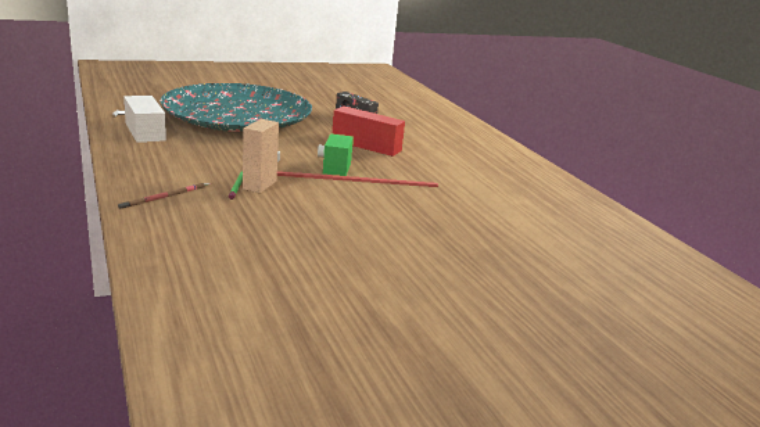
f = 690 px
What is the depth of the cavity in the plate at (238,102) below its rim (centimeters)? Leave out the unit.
2
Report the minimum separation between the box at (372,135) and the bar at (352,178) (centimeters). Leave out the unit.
12
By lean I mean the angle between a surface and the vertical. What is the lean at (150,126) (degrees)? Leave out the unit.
0
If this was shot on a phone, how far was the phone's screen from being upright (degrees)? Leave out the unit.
24
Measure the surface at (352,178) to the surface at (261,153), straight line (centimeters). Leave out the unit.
16
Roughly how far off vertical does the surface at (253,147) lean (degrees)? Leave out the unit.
0
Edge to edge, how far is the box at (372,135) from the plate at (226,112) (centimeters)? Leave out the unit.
6
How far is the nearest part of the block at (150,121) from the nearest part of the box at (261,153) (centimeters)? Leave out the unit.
21
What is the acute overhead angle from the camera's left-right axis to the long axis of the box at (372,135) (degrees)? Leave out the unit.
26
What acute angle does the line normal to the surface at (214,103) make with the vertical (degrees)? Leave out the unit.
2
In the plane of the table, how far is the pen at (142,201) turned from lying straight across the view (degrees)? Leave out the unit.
48
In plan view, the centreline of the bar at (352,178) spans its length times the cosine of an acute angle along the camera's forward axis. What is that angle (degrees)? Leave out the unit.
84
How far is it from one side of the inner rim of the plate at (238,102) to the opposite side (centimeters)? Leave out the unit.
27
